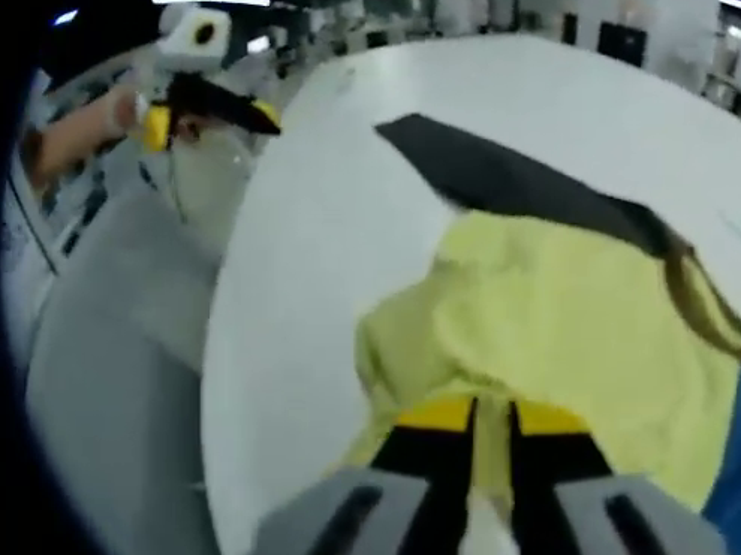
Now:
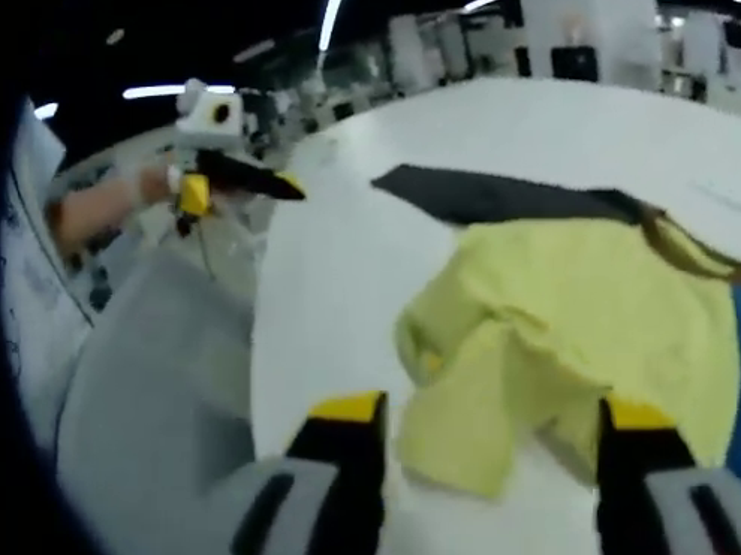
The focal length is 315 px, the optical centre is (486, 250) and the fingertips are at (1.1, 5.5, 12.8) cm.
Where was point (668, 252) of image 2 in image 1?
[686, 304]
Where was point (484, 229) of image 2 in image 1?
[485, 220]
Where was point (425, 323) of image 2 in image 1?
[385, 349]
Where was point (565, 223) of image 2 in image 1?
[579, 236]
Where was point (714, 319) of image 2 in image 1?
[711, 402]
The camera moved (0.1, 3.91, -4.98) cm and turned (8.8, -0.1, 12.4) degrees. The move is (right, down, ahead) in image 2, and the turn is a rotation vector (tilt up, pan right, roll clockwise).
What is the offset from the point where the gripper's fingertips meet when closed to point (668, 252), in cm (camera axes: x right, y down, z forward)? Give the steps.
In image 1: (686, 304)
Lens distortion: large, but it has little effect on this depth
Without the rotation = (686, 304) rotated by (-8.8, 0.1, -12.4) degrees = (705, 309)
Parallax in y = 309 - 252 = 57 px
Pixels from centre = 309 - 250 = 59 px
Depth = (focal length × move down - pixels from centre × move ahead) / parallax = (315 × 3.91 - 59 × (-4.98)) / 57 = (1231.65 - (-293.82)) / 57 = 1525.47 / 57 = 26.8 cm
Right of the camera ≈ 17.6 cm
Down from the camera ≈ 0.1 cm
From the fingertips = (right, down, depth) - fingertips = (17.6, 0.1, 26.8) - (1.1, 5.5, 12.8) = (16.5, -5.4, 14.0) cm
Is that point where the fingertips would close? no
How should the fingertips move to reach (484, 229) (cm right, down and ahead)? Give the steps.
In image 1: (485, 220)
Lens distortion: small
Without the rotation = (485, 220) rotated by (-8.8, 0.1, -12.4) degrees = (484, 269)
Parallax in y = 269 - 229 = 40 px
Pixels from centre = 269 - 250 = 19 px
Depth = (focal length × move down - pixels from centre × move ahead) / parallax = (315 × 3.91 - 19 × (-4.98)) / 40 = (1231.65 - (-94.62)) / 40 = 1326.27 / 40 = 33.2 cm
Right of the camera = (x - centre x) × depth / focal length = (484 - 486) × 33.2 / 315 = -0.2 cm
Down from the camera = (y - centre y) × depth / focal length = (229 - 250) × 33.2 / 315 = -2.2 cm
From the fingertips = (right, down, depth) - fingertips = (-0.2, -2.2, 33.2) - (1.1, 5.5, 12.8) = (-1.3, -7.7, 20.4) cm
Is that point where the fingertips would close? no
